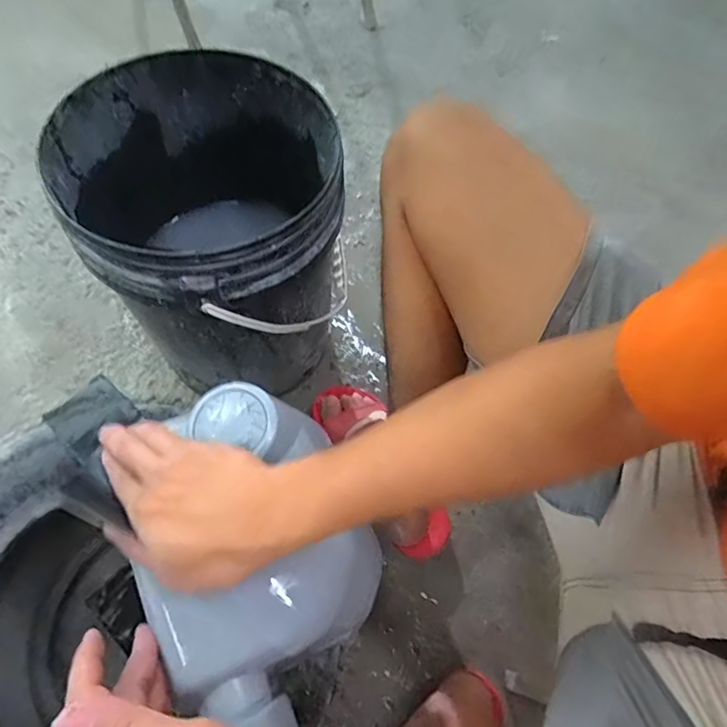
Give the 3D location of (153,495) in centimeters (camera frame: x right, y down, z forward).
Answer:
(-13.7, 8.6, 33.1)

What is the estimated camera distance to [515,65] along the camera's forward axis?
1.332 metres

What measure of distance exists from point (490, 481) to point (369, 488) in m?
0.071

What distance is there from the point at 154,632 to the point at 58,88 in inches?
47.34

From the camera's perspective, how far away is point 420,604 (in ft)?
2.167

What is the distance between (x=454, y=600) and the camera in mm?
667

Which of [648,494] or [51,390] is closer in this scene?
[648,494]

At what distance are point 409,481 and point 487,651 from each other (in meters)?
0.471

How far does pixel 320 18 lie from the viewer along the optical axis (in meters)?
1.244

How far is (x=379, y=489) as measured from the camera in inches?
11.86

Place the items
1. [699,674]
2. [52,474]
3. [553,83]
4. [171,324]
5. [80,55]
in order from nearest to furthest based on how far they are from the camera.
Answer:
[699,674] → [52,474] → [171,324] → [80,55] → [553,83]

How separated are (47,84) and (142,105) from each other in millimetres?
721

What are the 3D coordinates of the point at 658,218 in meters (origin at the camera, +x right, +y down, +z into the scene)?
(0.610, -0.300, 1.049)

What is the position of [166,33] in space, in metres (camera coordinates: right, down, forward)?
(-0.452, -0.754, 1.161)

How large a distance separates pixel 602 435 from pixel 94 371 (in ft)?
2.441

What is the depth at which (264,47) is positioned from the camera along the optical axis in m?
1.152

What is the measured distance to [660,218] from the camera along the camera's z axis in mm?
1048

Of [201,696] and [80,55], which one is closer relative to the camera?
[201,696]

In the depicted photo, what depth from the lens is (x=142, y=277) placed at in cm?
47.8

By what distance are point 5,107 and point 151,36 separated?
0.358 metres

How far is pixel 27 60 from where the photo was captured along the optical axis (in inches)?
44.24

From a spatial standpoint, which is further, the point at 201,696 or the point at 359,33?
the point at 359,33

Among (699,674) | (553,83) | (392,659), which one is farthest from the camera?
(553,83)
